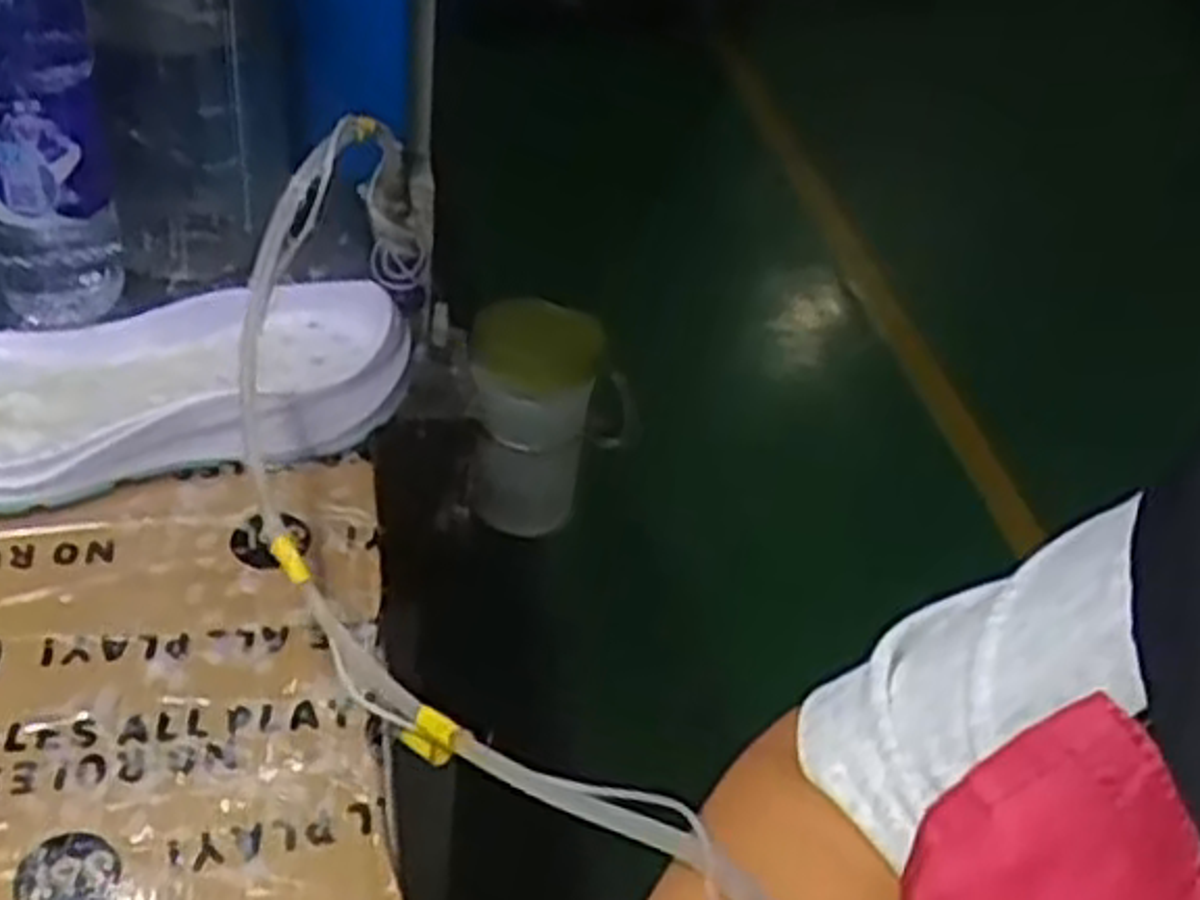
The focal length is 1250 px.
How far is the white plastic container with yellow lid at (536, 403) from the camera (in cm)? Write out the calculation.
Edge pixels: (547, 300), (499, 531)
Real size ≈ 14.5 cm
Size in the image = sqrt((547 - 499)^2 + (531 - 300)^2) = 236 px
Distance = focal length * real size / size in the image = 1250 * 14.5 / 236 = 76.8 cm
